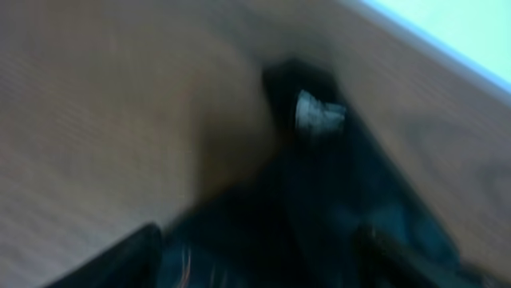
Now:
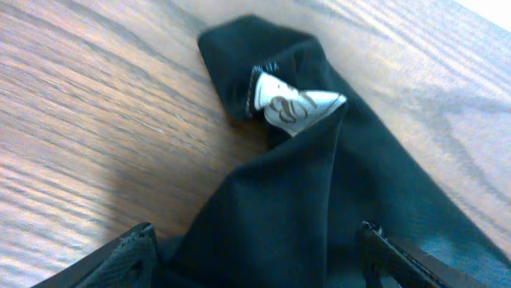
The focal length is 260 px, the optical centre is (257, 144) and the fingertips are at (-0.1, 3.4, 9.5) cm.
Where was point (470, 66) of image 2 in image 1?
[435, 96]
